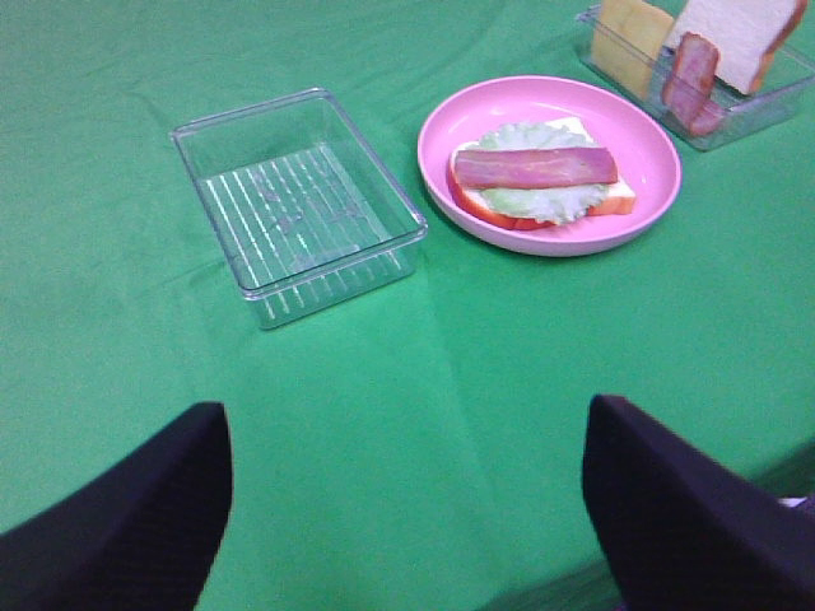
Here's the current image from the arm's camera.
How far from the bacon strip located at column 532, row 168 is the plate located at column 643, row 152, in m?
0.112 m
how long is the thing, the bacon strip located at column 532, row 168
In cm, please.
12.7 cm
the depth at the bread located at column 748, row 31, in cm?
59.7 cm
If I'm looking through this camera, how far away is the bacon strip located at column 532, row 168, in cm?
49.8 cm
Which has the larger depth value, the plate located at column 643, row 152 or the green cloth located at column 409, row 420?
The plate
